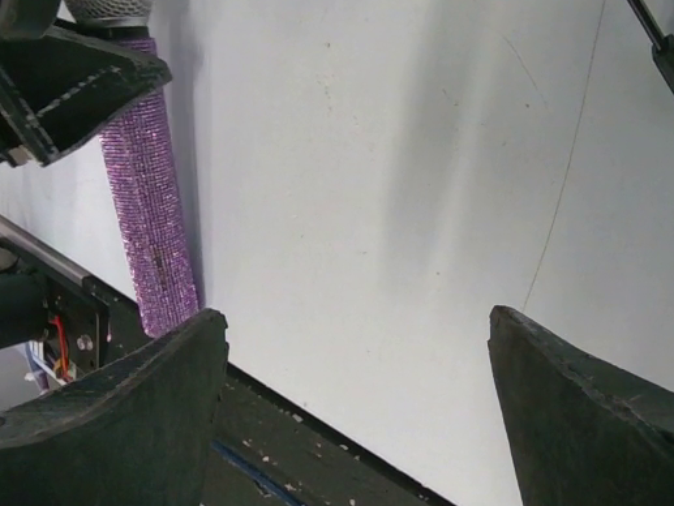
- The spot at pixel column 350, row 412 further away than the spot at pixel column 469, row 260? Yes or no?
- yes
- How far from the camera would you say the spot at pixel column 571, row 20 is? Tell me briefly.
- Estimated at 210 millimetres.
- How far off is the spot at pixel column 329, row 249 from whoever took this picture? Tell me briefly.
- Around 307 millimetres.
